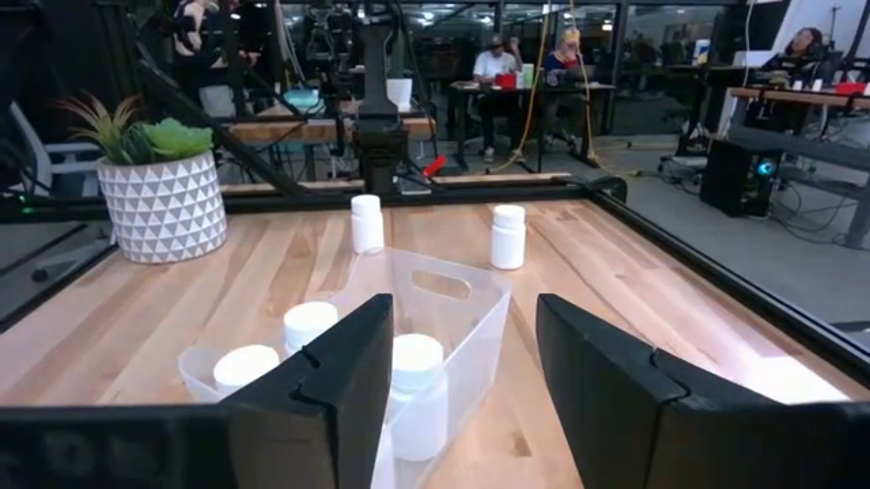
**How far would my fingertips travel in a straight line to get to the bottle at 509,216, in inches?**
Estimated at 16.1 in.

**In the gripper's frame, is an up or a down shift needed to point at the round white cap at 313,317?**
It's down in the gripper's frame.

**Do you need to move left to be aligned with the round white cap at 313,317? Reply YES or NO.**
YES.

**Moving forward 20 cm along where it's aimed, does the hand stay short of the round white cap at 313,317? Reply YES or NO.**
NO.

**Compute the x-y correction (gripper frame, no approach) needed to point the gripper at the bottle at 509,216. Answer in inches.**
Go 3.0 in to the right and 3.6 in down.

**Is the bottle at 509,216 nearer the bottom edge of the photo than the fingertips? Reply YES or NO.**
NO.

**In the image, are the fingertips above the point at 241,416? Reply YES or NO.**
YES.

